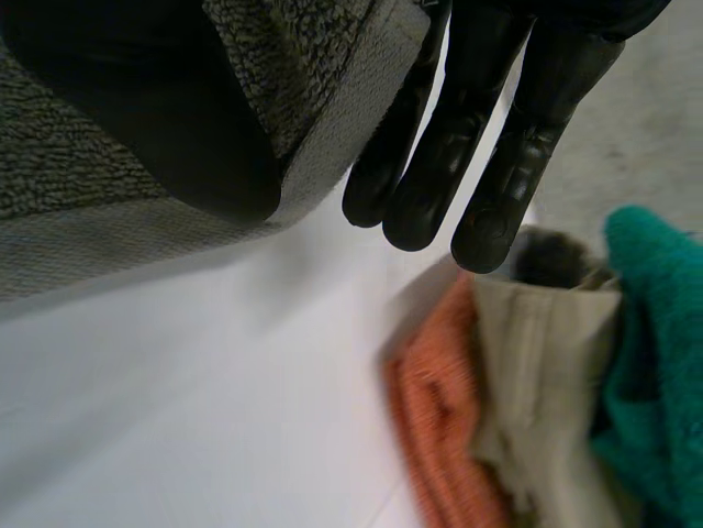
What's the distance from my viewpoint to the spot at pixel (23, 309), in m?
0.12

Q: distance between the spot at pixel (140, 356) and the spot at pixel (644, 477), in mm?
184

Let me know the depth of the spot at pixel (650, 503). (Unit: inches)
6

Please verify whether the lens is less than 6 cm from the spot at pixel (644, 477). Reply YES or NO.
NO.

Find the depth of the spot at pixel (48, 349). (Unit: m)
0.12

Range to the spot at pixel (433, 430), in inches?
9

